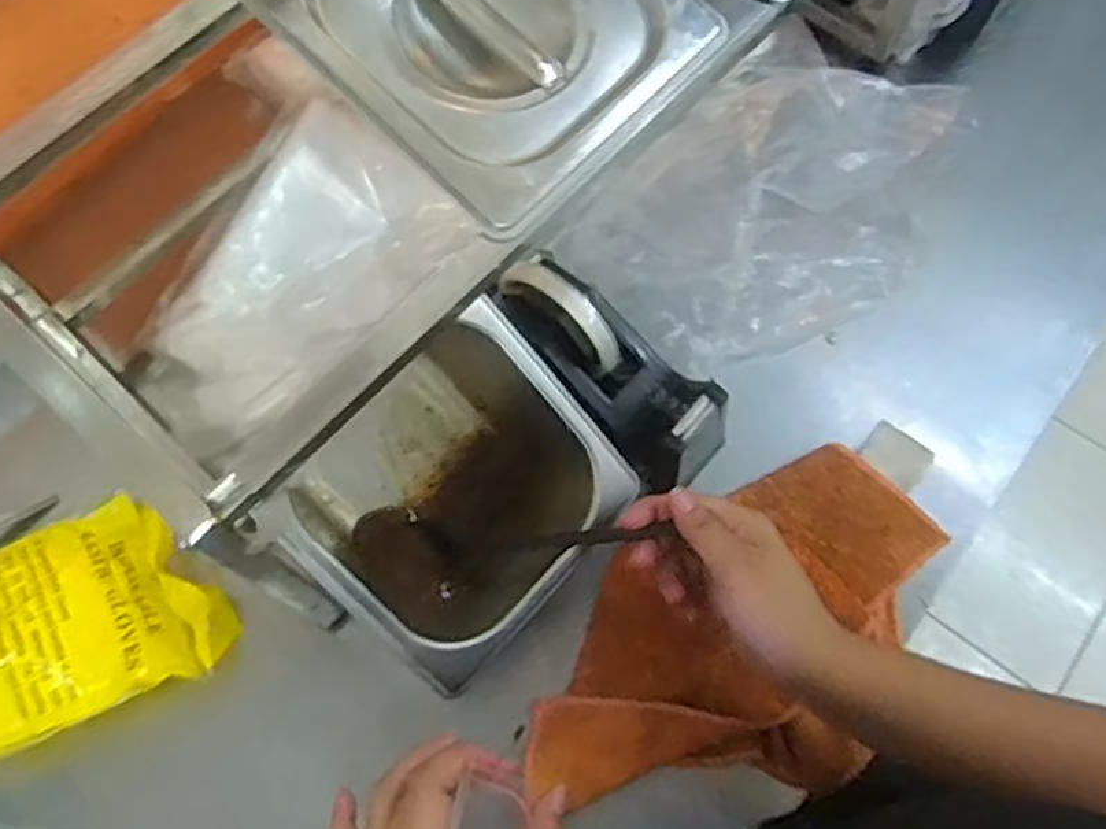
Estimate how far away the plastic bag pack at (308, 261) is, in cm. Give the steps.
Opposite edges: (148, 404), (406, 156)
Real span ≈ 24.7 cm
Span in the image = √((406 − 148)² + (404 − 156)²) = 358 px
Focal length ≈ 910 px
Depth = focal length × real span ÷ span in the image = 910 × 24.7 ÷ 358 = 62.8 cm
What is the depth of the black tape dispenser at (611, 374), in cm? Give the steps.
Opposite edges: (536, 255), (705, 467)
Real span ≈ 16.4 cm
Span in the image = √((705 − 536)² + (467 − 255)²) = 271 px
Depth = focal length × real span ÷ span in the image = 910 × 16.4 ÷ 271 = 55.1 cm
